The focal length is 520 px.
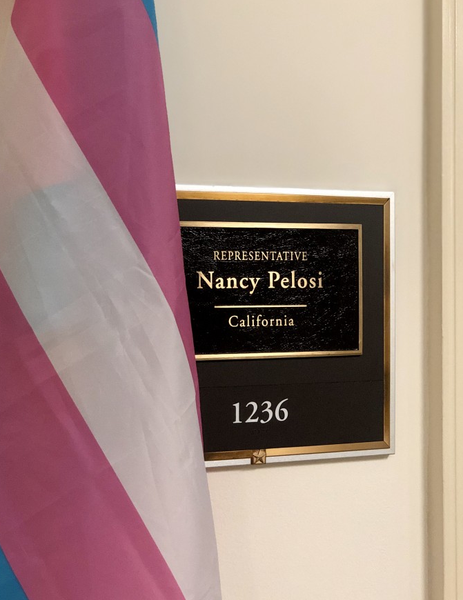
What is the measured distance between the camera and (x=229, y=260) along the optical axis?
0.68 meters

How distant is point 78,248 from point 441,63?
0.56 m

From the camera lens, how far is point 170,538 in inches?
19.7

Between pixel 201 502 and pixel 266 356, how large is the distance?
0.22 metres

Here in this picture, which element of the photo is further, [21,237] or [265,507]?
[265,507]

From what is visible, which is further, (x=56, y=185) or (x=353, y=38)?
(x=353, y=38)

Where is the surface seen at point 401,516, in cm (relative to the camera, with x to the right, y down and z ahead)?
(24, 31, 73)

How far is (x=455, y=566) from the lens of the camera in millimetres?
716

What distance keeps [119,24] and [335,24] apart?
0.34m

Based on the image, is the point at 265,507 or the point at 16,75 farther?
the point at 265,507

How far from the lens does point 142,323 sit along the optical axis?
0.51m

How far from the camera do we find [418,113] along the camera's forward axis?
74 cm

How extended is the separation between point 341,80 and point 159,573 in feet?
2.13

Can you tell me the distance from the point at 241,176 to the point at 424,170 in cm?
27

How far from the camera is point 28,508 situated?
1.54 feet

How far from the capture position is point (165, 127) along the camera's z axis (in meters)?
0.53

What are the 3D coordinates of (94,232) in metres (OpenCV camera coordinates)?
(-0.13, -0.07, 0.50)

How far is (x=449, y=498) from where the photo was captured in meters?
0.72

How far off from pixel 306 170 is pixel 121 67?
11.6 inches

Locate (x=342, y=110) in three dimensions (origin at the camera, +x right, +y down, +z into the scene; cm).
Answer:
(15, -26, 72)

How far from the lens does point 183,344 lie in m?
0.53
